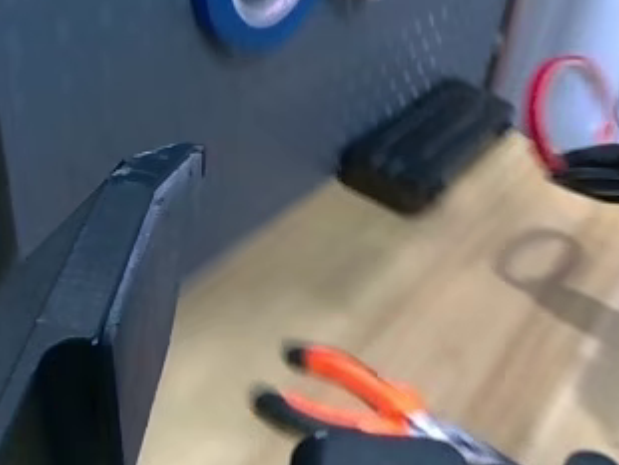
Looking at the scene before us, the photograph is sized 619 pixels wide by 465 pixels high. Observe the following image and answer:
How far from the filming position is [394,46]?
603mm

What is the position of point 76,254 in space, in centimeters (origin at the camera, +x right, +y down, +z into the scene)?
(-2.7, 0.2, 9.3)

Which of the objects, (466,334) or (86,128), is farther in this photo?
(466,334)

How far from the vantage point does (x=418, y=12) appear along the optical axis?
0.616 m

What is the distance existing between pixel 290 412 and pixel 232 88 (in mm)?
187

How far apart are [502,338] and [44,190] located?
29.5 centimetres

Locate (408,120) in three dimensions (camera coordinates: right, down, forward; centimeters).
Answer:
(8.4, -9.6, 66.4)

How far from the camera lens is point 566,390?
473mm

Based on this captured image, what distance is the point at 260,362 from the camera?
488mm

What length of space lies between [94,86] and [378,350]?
0.239 metres

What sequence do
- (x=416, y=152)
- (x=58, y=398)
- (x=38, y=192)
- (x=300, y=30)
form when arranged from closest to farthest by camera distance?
(x=58, y=398)
(x=38, y=192)
(x=300, y=30)
(x=416, y=152)

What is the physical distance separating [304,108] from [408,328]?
16.1 cm

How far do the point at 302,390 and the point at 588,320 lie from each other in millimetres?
201

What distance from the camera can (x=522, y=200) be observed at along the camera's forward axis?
638 mm

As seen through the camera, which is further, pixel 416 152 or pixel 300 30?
pixel 416 152

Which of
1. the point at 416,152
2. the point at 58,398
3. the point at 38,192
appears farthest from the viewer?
the point at 416,152

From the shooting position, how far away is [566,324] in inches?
20.45

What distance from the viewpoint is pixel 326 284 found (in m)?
0.548

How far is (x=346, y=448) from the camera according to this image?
6.4cm

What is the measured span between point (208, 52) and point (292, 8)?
0.213ft

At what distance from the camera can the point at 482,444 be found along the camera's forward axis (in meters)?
0.437

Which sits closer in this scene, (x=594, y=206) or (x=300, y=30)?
(x=300, y=30)

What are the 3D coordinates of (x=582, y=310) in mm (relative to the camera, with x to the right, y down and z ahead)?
(186, 53, 531)
